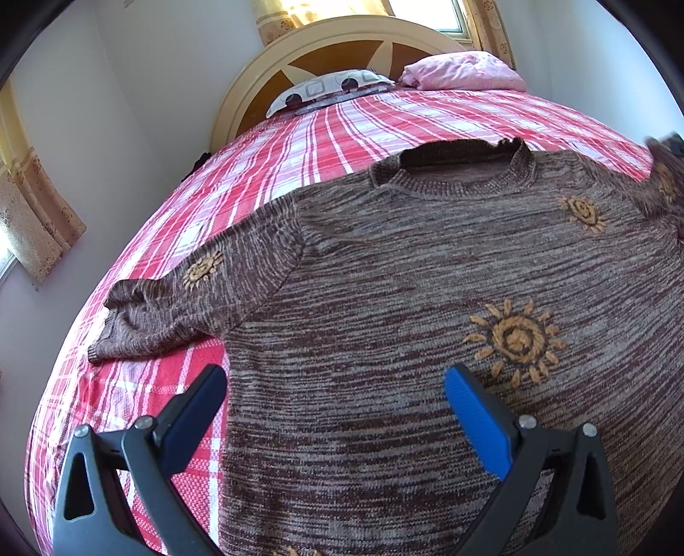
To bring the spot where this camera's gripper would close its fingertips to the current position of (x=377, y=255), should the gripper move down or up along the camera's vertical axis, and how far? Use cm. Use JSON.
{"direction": "up", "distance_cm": 6.0}

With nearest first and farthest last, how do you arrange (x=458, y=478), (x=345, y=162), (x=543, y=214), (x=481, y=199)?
1. (x=458, y=478)
2. (x=543, y=214)
3. (x=481, y=199)
4. (x=345, y=162)

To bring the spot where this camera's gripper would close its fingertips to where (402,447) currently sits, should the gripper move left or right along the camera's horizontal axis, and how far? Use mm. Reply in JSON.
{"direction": "right", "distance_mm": 29}

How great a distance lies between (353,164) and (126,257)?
48.6 cm

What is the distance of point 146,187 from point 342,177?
1.773 m

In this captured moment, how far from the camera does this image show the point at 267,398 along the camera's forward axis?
12.9 centimetres

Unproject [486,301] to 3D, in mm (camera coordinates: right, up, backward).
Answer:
(85, -5, -128)

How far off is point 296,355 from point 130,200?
5.718 feet

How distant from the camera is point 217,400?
0.317ft

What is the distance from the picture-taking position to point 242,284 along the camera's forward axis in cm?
21.0

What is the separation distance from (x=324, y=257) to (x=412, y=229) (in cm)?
7.1

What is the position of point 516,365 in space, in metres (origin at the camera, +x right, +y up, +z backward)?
(0.087, -0.036, -0.099)

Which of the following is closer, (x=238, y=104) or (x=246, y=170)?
(x=246, y=170)

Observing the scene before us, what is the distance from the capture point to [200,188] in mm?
564

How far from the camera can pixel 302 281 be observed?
18.5 centimetres

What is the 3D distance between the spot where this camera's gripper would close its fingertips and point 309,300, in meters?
0.052

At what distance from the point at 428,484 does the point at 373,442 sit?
32 millimetres

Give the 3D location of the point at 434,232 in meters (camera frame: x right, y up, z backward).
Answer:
(0.074, 0.044, -0.180)

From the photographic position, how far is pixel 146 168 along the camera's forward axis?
1.334 metres

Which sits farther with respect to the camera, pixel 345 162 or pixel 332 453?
pixel 345 162

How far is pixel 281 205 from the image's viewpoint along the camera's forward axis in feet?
0.882

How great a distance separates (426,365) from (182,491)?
0.513ft

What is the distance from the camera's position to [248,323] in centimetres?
17.1

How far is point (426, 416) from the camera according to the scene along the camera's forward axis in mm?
100

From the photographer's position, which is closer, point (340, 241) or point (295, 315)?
point (295, 315)

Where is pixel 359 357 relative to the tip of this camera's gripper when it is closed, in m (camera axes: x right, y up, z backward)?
(0.013, 0.001, -0.001)

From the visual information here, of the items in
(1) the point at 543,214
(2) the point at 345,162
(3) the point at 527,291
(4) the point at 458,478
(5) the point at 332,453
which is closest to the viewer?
(4) the point at 458,478
